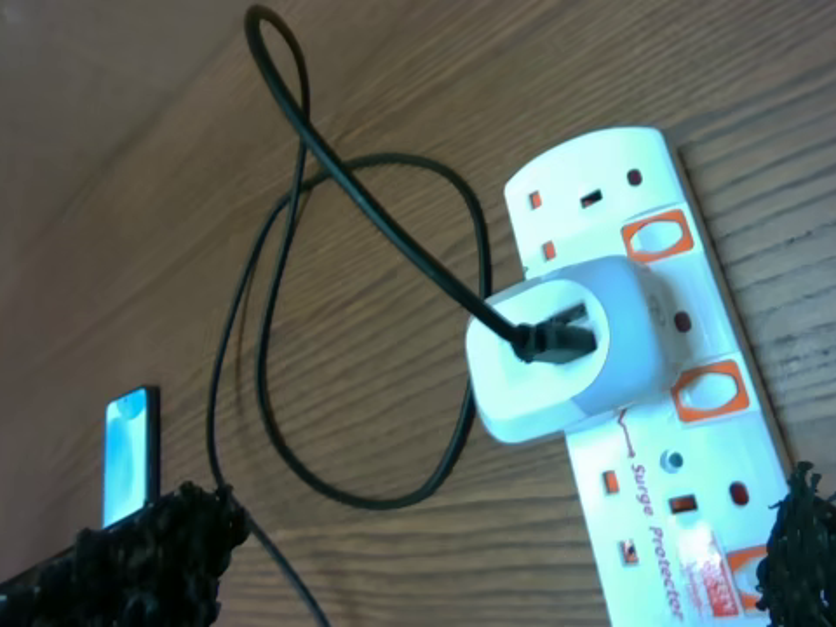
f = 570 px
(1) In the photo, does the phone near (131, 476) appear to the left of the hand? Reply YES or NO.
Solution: YES.
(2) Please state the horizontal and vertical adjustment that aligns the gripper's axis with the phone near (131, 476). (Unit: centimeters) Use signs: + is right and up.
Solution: [-28.4, -21.9]
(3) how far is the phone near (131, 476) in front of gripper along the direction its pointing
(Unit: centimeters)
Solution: 26.0
